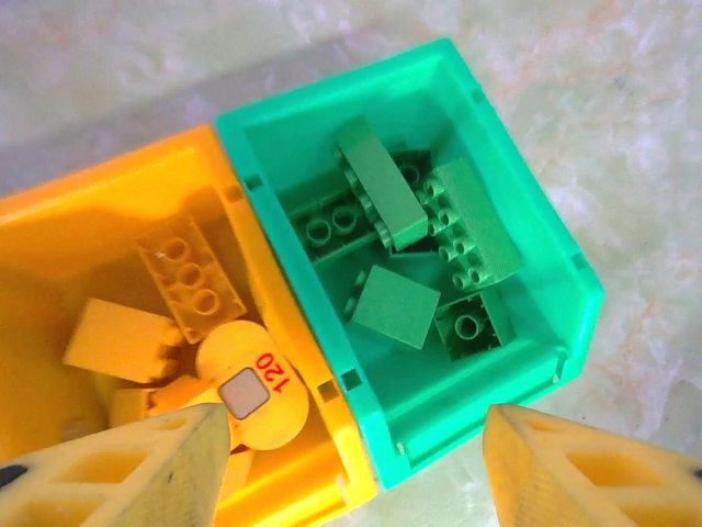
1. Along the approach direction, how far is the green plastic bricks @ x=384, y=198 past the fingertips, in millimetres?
126 millimetres.
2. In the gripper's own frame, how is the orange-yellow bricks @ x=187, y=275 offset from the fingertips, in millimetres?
89 millimetres left / 43 millimetres down / 123 millimetres forward.
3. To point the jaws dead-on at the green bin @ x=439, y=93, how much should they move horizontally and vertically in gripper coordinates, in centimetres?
4.1 centimetres right / 4.1 centimetres up.
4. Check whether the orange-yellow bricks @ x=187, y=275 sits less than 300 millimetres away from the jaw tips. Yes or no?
Yes.
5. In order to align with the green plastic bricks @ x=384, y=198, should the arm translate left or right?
Right.
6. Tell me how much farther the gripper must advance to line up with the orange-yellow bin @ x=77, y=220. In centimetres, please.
10.2 centimetres.
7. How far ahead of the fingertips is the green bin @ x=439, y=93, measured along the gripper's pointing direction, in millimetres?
165 millimetres.
